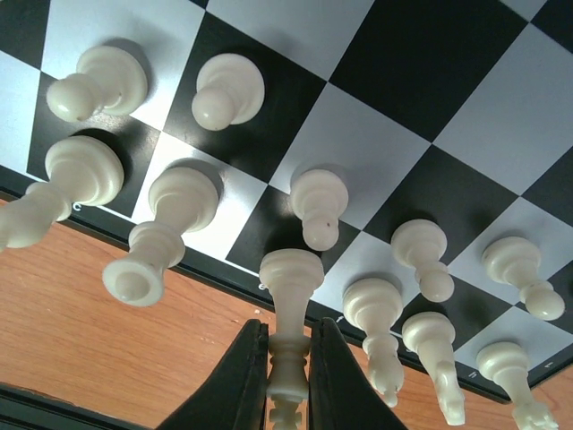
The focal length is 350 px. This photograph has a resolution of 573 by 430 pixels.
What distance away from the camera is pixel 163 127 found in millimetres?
91

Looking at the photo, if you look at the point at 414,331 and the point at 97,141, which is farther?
the point at 414,331

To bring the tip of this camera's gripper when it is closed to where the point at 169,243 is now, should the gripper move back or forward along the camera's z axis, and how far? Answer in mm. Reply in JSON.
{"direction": "back", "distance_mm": 18}

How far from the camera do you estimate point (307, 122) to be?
89 mm

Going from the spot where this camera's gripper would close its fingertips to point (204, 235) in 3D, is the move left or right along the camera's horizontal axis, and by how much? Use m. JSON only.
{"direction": "left", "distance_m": 0.027}

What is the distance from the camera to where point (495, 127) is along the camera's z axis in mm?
87

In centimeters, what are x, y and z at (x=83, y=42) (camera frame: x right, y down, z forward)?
(-4.8, -4.0, 8.2)

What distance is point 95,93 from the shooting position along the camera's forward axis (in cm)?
7.0

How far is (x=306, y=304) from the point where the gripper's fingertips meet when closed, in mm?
9

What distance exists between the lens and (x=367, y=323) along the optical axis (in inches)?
4.37

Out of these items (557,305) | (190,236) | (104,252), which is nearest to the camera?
(557,305)

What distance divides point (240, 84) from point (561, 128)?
0.080m

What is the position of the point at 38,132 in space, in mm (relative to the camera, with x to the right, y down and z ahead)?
(-67, -22, 94)

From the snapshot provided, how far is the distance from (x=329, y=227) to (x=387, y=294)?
4.6 cm

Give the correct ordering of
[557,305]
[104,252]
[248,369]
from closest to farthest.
[248,369], [557,305], [104,252]

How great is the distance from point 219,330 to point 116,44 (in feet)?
0.394

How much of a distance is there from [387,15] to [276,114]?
33 mm

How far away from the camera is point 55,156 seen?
89mm

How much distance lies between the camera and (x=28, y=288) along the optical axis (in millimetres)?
150

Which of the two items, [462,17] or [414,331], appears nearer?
[462,17]

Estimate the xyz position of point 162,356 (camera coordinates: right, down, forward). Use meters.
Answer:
(-0.060, 0.070, 0.170)

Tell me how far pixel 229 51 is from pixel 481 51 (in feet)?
0.188

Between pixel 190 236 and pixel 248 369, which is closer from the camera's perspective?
pixel 248 369

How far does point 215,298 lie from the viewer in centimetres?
14.8

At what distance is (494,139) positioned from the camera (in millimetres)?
89

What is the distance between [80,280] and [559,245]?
0.175 m

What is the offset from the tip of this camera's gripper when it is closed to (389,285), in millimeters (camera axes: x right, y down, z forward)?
(32, -9, 18)
